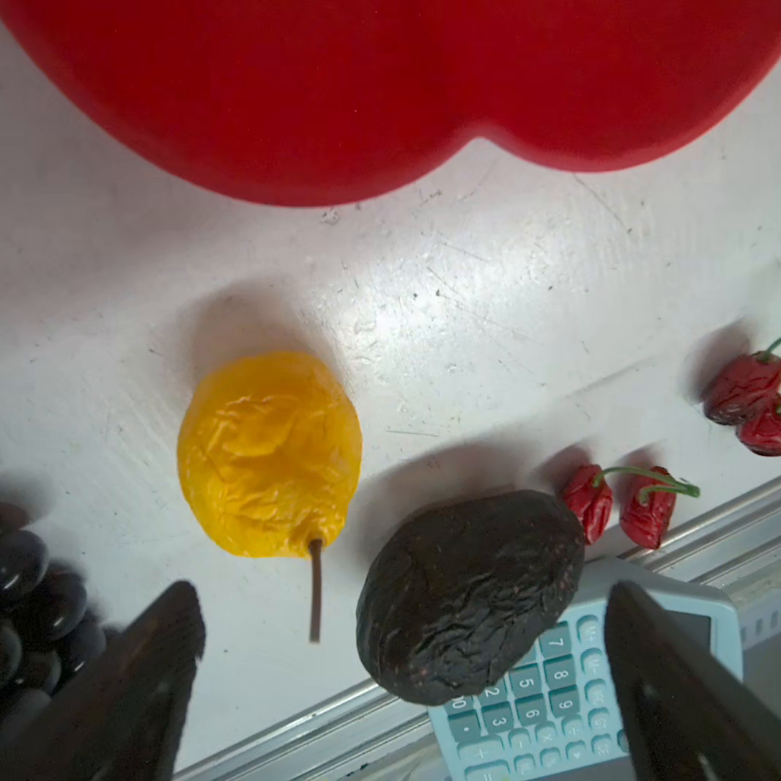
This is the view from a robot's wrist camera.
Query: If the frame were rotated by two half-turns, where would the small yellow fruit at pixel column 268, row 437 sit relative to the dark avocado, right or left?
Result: left
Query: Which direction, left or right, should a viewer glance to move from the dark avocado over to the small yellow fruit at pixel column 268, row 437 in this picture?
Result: left
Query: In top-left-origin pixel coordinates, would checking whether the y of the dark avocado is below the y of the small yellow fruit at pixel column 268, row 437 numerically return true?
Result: no
